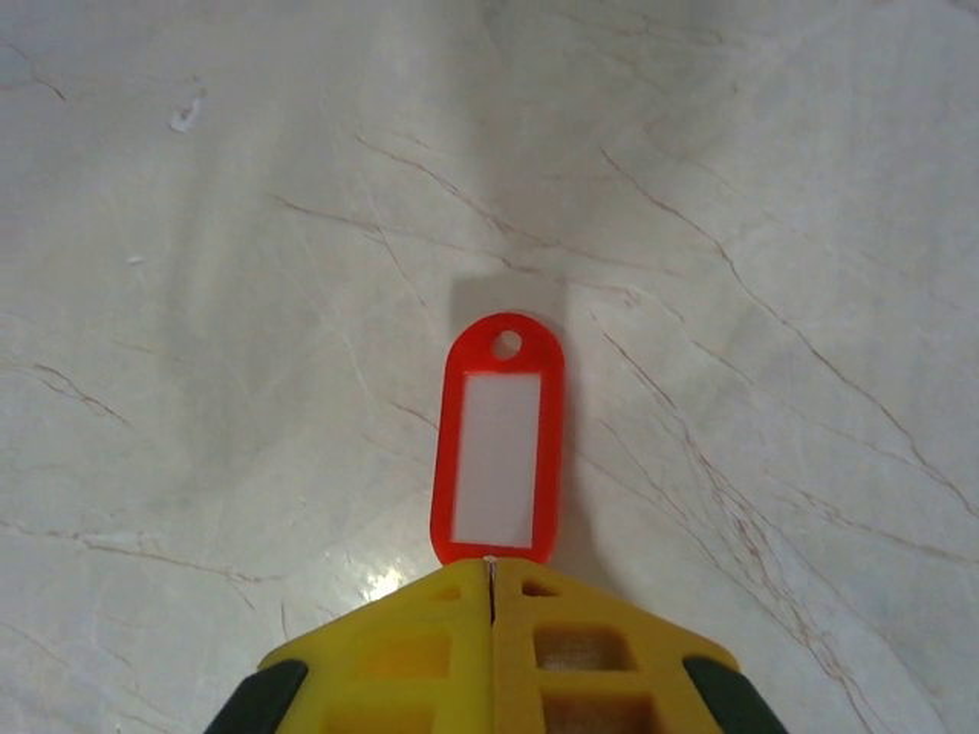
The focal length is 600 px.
[request] Where do I need to move, side to side and up and down, to be pointing at the key? Roughly is fine.
[reply] Go 1 mm right and 11 mm up.
[request] Determine if the end effector, advanced 10 mm along its pointing direction, would still be short of the key. Reply YES or NO.
[reply] YES
